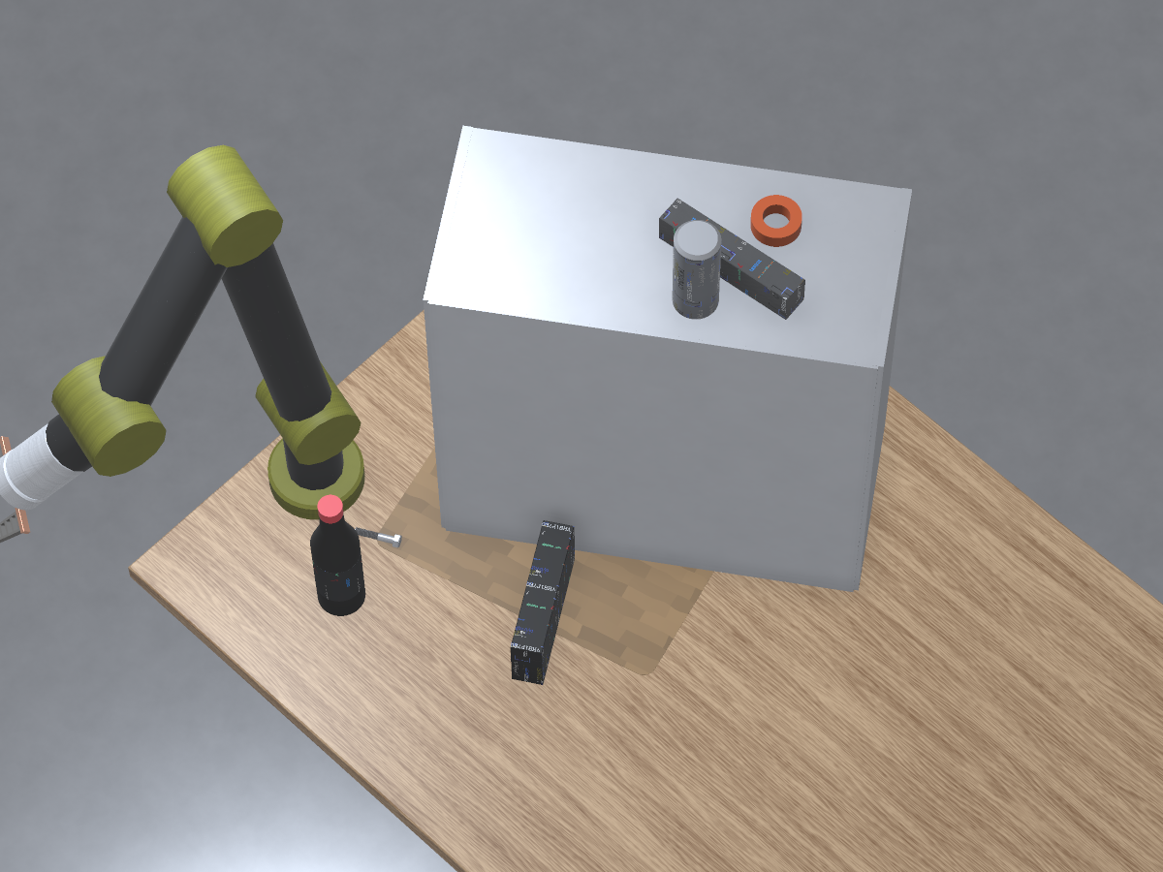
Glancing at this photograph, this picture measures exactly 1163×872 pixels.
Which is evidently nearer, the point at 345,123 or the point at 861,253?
the point at 861,253

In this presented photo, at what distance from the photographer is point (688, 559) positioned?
197.37 inches

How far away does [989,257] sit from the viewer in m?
6.277

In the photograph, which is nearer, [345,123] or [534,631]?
[534,631]

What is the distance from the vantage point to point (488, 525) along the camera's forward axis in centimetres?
502.8

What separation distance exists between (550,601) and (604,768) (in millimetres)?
214

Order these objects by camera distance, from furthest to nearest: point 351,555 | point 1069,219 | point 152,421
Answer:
point 1069,219
point 351,555
point 152,421

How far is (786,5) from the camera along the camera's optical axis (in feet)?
21.377

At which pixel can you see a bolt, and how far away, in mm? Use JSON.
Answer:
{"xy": [380, 537], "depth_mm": 5042}

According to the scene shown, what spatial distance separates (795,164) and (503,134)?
1.723 meters

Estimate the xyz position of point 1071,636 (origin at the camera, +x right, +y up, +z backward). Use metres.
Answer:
(0.604, -0.247, -4.981)

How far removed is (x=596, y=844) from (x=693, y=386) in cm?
59.5

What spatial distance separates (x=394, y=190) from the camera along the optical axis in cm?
634.6

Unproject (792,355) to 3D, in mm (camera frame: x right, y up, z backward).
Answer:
(237, 91, -4547)

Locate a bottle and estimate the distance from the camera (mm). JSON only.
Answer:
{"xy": [336, 560], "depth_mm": 4878}

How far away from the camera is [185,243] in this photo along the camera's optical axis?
14.630ft

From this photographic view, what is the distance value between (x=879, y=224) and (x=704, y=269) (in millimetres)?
265

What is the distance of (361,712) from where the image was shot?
4.937 meters

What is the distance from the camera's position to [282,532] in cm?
506.1
